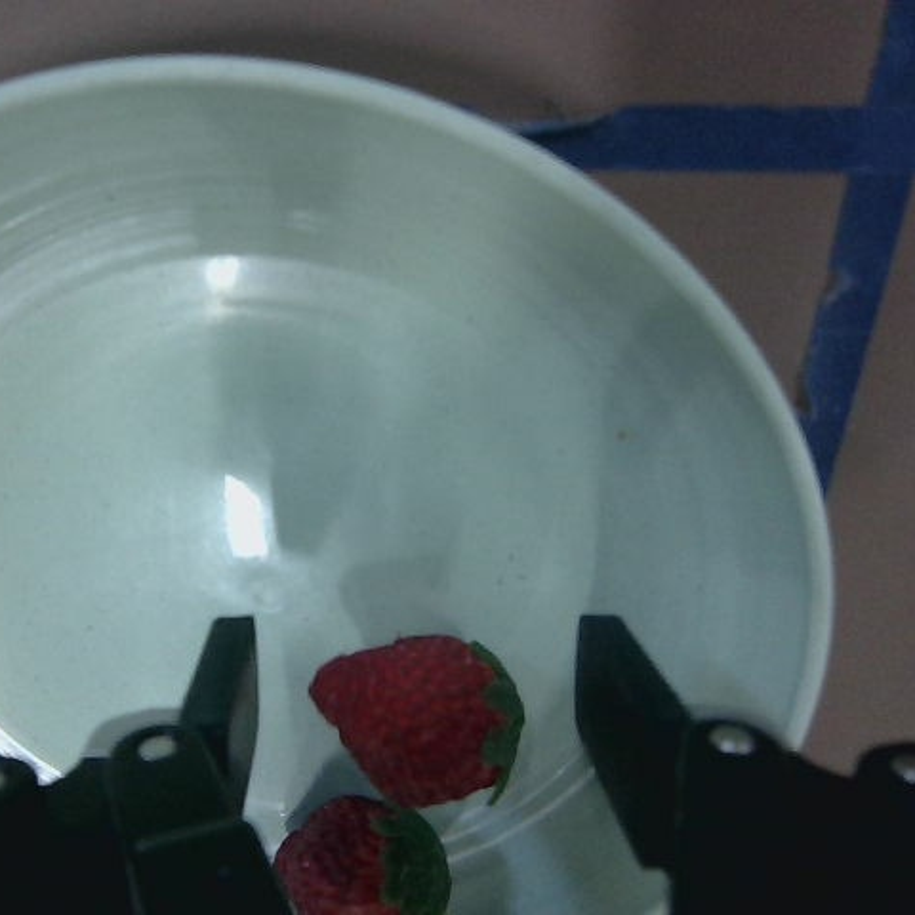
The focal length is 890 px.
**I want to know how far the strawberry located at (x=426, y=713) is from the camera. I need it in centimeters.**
Somewhere near 16.6 centimeters.

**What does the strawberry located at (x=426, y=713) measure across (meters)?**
The strawberry located at (x=426, y=713): about 0.036 meters.

